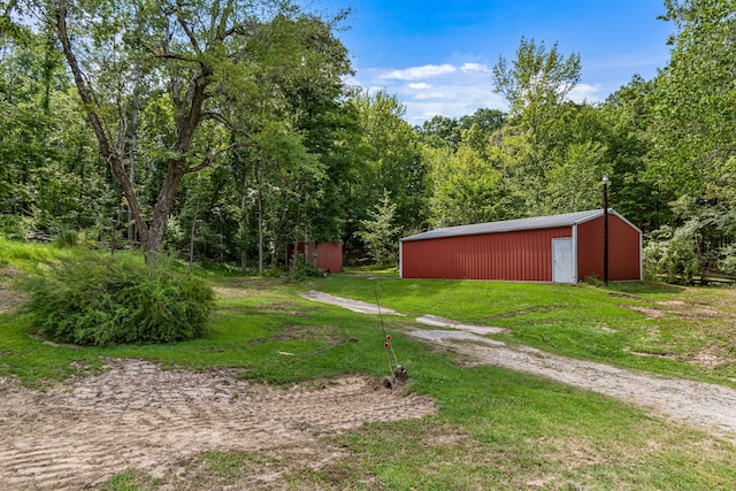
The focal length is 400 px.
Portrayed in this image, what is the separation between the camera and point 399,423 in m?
4.07

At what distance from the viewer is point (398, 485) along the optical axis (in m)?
2.84

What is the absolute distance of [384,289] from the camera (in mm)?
19203

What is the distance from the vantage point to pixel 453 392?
16.7 feet

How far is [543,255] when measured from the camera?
18.2 m

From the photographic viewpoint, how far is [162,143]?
26.9 metres

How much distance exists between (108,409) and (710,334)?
1203cm

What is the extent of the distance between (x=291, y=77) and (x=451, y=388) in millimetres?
12045

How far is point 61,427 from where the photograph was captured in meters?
3.66

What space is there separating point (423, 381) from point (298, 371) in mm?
1858

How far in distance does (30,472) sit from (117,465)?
527 mm

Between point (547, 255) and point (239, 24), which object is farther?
point (547, 255)

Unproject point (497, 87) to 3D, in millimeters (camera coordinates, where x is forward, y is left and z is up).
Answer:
(33750, -10901, 13275)

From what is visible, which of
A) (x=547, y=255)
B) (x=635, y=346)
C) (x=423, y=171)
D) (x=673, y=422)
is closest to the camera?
(x=673, y=422)

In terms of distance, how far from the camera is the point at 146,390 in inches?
191

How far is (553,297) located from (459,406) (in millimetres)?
11367

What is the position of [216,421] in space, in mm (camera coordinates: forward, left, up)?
(4031, 1522, -1771)

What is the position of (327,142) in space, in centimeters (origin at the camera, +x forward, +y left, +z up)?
(2544, 259, 657)

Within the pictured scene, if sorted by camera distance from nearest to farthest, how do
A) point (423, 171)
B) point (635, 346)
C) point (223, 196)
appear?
point (635, 346) → point (223, 196) → point (423, 171)

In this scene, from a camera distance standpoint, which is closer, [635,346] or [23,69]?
[635,346]

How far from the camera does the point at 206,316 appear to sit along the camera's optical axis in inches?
304

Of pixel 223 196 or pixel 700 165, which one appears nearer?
pixel 700 165

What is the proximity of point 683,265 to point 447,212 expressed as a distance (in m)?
17.1
